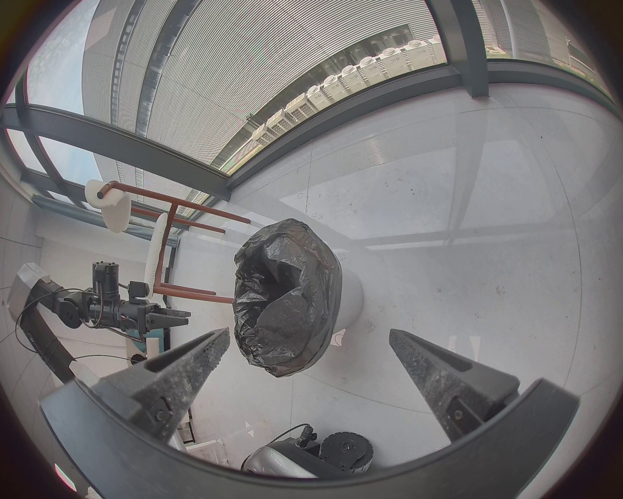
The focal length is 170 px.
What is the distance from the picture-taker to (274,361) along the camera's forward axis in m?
0.24

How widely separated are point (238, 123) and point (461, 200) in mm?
963

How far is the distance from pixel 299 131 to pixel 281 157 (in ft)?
0.58

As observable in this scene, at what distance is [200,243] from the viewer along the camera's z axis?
4.783 feet

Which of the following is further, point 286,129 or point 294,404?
point 286,129

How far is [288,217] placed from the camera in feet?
2.19

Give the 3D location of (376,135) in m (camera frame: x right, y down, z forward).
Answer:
(0.218, -0.383, 0.476)

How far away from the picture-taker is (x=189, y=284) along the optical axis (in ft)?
4.94

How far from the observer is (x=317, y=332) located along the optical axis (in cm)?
22.5

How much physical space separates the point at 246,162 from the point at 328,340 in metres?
1.10

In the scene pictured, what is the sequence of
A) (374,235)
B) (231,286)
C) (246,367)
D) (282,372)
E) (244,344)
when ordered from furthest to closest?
(231,286), (246,367), (374,235), (244,344), (282,372)

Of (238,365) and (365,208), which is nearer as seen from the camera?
(365,208)

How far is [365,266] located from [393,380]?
29.8 cm

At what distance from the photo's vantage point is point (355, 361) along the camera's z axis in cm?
38.9

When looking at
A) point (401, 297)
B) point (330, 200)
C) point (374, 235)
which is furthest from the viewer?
point (330, 200)

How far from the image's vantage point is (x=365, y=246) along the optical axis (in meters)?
0.44

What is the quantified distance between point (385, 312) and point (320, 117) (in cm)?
75.1

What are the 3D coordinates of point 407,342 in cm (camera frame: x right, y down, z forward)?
(4.8, 4.6, 7.0)

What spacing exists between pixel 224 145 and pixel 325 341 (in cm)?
109.5

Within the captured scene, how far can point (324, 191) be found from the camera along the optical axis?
576mm

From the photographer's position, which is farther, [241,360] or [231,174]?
[231,174]

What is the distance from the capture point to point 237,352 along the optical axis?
29.23 inches

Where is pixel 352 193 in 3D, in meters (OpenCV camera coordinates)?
(0.128, -0.175, 0.499)
